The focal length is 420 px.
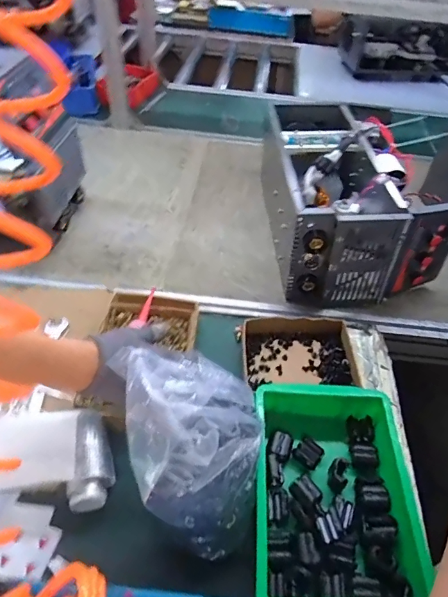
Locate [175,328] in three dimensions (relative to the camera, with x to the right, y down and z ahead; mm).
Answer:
(-74, 45, 667)

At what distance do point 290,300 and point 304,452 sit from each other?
0.946ft

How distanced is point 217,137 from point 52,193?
1.801ft

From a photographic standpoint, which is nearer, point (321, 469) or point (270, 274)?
point (321, 469)

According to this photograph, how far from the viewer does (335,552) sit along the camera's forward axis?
1.609 ft

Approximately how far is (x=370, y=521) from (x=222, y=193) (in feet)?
2.49

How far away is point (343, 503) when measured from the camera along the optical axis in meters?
0.53

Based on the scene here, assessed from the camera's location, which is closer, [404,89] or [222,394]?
[222,394]

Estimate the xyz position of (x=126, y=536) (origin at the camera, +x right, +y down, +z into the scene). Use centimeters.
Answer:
(-11.8, 29.3, 54.7)

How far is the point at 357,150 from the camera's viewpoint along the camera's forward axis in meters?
0.81

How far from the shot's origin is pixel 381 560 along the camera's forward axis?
1.504 feet

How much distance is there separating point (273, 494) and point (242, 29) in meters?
1.95

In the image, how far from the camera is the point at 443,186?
842 millimetres

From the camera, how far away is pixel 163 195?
3.364 ft

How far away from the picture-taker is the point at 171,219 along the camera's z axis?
3.056 feet

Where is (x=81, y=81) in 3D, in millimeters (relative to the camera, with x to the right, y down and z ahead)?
(-426, -657, 1257)

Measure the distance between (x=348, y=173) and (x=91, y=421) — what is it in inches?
27.08

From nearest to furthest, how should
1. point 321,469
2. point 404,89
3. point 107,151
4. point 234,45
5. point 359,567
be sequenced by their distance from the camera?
point 359,567 → point 321,469 → point 107,151 → point 404,89 → point 234,45

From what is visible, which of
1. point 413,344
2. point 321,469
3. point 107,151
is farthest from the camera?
point 107,151

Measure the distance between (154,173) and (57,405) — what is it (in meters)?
0.69

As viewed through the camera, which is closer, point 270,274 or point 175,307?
point 175,307

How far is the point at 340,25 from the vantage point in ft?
4.89

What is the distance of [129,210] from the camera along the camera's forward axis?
96.7 cm
